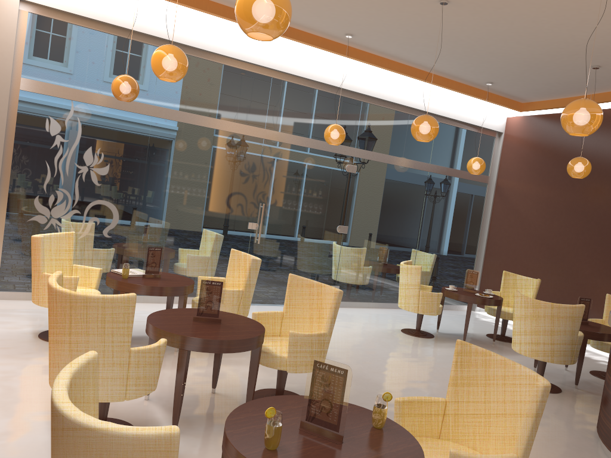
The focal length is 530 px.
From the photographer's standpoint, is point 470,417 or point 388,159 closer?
point 470,417

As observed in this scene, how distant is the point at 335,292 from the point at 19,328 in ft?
11.1

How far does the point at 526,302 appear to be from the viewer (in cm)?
571

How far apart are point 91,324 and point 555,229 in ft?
26.8

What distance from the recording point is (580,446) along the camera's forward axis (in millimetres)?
4338

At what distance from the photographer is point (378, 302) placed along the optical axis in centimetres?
922

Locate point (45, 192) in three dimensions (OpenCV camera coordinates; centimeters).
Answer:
(-317, -45, 644)

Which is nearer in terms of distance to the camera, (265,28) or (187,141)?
(265,28)

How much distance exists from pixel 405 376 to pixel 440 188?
4846 millimetres

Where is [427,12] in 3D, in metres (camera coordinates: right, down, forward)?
(1.39, -2.47, 6.03)

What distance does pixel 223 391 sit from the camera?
4.45 meters

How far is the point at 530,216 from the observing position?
9490mm

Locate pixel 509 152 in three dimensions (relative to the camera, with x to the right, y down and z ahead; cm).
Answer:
(386, -144, 1001)

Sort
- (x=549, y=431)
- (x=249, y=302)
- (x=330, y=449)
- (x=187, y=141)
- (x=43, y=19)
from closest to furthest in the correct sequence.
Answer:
(x=330, y=449)
(x=549, y=431)
(x=249, y=302)
(x=43, y=19)
(x=187, y=141)

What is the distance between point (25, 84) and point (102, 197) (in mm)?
1572

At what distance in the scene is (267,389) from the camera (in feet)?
15.1

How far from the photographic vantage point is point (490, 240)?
1021cm

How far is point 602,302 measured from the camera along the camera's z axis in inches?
321

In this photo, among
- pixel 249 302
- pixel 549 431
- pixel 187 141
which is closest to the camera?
pixel 549 431

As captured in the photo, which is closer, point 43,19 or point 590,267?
point 43,19

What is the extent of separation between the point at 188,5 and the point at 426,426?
5.64 m

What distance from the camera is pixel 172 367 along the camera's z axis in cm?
485

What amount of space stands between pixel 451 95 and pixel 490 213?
8.09ft
